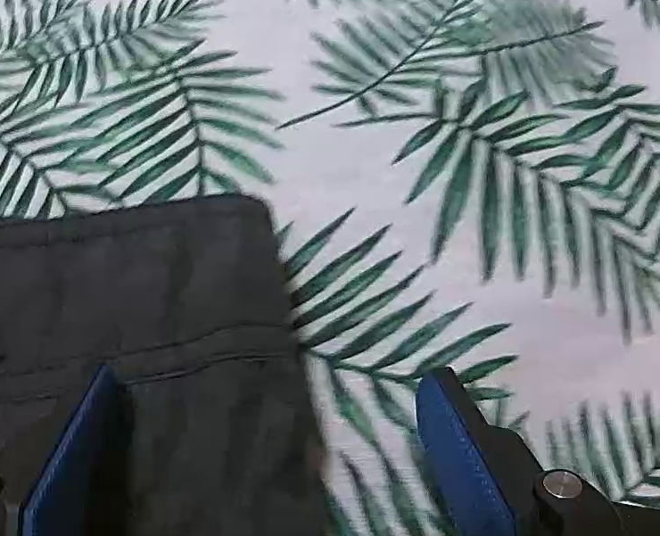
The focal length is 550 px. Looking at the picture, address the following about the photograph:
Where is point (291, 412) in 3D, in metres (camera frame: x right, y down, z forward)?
(-0.009, 0.035, 0.130)

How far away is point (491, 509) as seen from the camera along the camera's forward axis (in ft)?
0.255

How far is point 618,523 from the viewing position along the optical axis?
69 mm

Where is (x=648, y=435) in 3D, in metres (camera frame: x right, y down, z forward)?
(0.107, 0.057, 0.155)

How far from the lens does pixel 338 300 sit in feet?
0.551

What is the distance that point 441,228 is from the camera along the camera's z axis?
0.596ft

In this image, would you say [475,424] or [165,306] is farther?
[165,306]

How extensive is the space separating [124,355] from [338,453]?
62 millimetres

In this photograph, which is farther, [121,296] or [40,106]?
[40,106]

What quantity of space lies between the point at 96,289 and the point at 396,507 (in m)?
0.099

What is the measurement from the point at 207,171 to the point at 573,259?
13.7 cm

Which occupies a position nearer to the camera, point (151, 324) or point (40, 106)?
point (151, 324)

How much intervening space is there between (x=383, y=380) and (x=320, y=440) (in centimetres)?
2.6

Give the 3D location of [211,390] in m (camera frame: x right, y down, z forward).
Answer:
(-0.027, 0.029, 0.126)

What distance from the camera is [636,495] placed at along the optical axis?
0.471 feet

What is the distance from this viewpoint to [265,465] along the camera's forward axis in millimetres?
120

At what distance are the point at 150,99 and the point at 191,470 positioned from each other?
0.160m

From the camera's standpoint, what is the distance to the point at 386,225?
7.18 inches

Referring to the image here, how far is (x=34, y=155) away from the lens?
0.199 metres

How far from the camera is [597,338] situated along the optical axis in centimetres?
17.0

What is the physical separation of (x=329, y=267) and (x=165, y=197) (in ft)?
0.219

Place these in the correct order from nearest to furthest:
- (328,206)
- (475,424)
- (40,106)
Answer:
(475,424) < (328,206) < (40,106)

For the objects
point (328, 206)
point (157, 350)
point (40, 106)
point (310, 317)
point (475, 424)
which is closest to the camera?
point (475, 424)
